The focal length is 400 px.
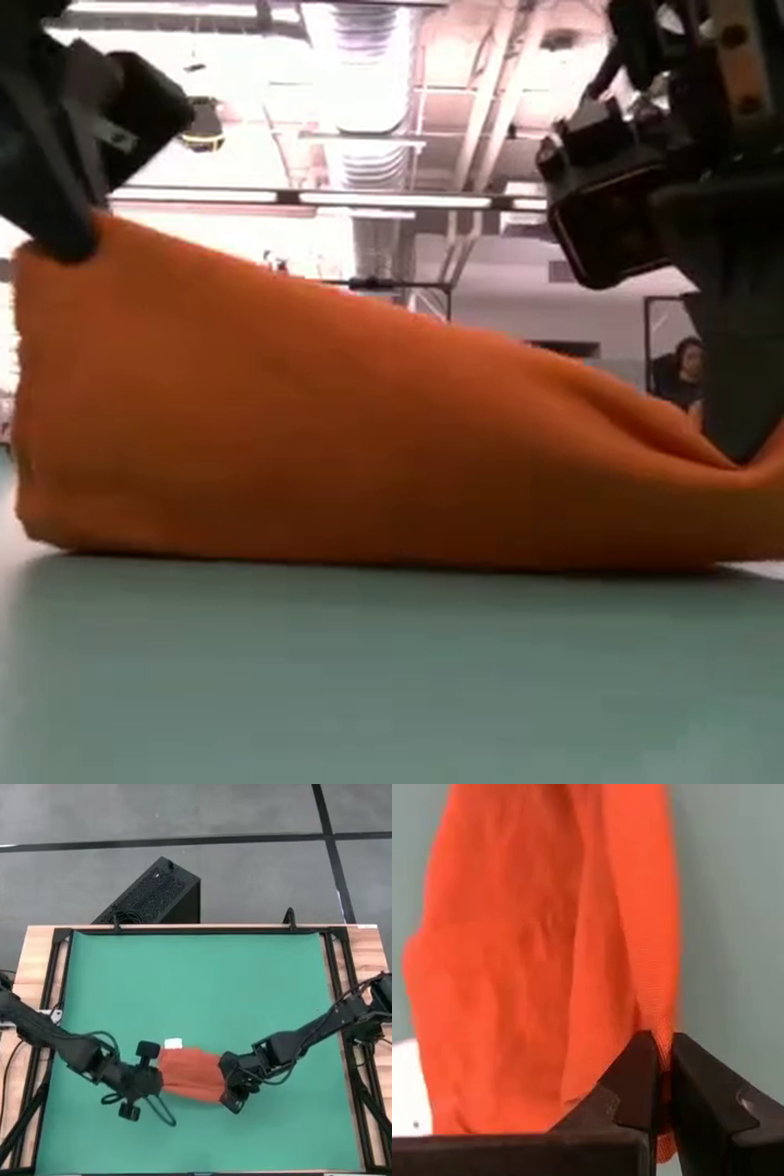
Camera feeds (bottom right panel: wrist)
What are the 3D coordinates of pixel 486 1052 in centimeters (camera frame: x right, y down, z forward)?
(-4.6, 3.3, 18.9)

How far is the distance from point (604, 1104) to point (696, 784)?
22.9 centimetres

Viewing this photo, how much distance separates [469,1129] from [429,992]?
2.73 inches

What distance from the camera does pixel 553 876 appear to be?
0.673 feet

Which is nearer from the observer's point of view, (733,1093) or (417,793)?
(733,1093)

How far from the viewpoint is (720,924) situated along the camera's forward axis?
8.32 inches

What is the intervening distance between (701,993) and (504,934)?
4.10 inches

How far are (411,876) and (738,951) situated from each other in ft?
0.66

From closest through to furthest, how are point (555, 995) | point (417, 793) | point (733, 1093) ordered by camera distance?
point (733, 1093) → point (555, 995) → point (417, 793)

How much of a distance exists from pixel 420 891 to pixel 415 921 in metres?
0.02

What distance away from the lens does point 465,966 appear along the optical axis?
204mm

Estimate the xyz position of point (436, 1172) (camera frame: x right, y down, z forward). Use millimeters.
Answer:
(-14, 18, 37)

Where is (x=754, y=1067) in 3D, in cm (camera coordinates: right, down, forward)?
(8.1, 4.3, 18.8)

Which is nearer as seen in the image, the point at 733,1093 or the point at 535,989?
the point at 733,1093

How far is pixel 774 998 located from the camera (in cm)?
19.5

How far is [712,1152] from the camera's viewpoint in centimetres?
6.3

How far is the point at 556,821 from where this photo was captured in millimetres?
210

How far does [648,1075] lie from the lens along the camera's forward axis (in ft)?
0.25

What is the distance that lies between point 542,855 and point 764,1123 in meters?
0.18

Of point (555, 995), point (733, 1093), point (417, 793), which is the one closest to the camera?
point (733, 1093)

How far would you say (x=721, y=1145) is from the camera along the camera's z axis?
2.32 inches

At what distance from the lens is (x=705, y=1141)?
6.7 centimetres

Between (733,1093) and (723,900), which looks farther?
(723,900)
